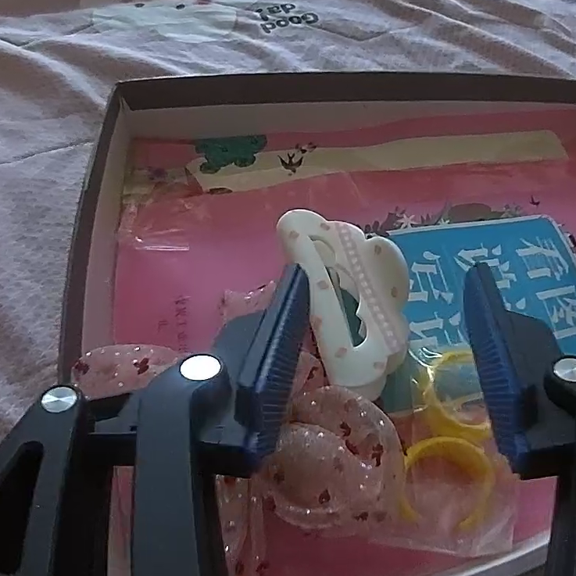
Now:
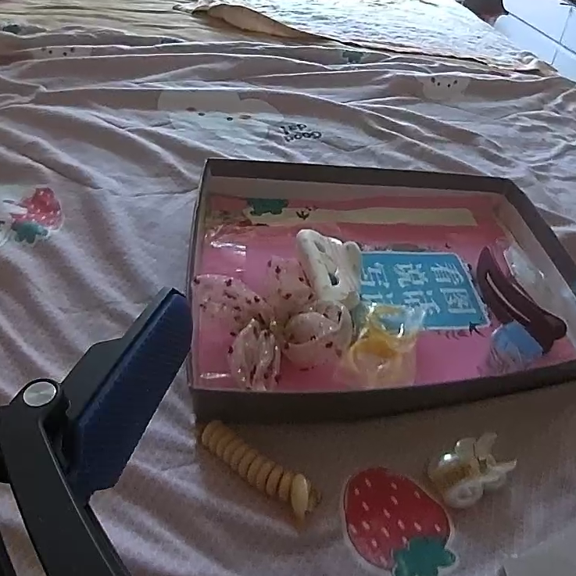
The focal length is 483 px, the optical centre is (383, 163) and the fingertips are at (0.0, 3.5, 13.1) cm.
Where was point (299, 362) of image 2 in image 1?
[303, 523]
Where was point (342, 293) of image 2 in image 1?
[375, 363]
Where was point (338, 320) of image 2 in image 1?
[369, 449]
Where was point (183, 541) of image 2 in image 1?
out of view
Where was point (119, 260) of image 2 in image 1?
out of view
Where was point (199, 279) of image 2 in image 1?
[87, 360]
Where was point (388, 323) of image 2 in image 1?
[460, 395]
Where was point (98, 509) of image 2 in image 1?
out of view
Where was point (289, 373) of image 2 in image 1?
[285, 548]
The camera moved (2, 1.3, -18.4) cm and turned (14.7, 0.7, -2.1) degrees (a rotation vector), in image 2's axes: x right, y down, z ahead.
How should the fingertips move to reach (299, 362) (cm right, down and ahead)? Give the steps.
Match in image 1: (303, 523)
Lens distortion: too large to triangulate
Depth by eye ~ 26.4 cm
Right of the camera ~ -4.9 cm
Down from the camera ~ 11.7 cm
Offset = (right, down, depth) - fingertips = (-4.9, 11.7, 26.4) - (0.0, 3.5, 13.1) = (-4.9, 8.2, 13.3) cm
Between the fingers? no
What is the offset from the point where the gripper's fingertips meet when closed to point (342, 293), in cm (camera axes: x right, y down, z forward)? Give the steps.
Match in image 1: (375, 363)
Lens distortion: significant, but it mostly cancels in the depth
With the camera's turn undone = (375, 363) rotated by (-14.7, -0.7, 2.1) degrees = (356, 529)
Parallax in y = 529 - 293 = 236 px
Pixels from centre = 529 - 163 = 366 px
Depth = (focal length * move down - pixels from centre * move ahead) / parallax = (483 * 1.3 - 366 * (-18.4)) / 236 = (627.9 - (-6734.4)) / 236 = 7362.3 / 236 = 31.2 cm
Right of the camera ~ -2.7 cm
Down from the camera ~ 8.7 cm
Offset = (right, down, depth) - fingertips = (-2.7, 8.7, 31.2) - (0.0, 3.5, 13.1) = (-2.7, 5.2, 18.1) cm
Between the fingers? no
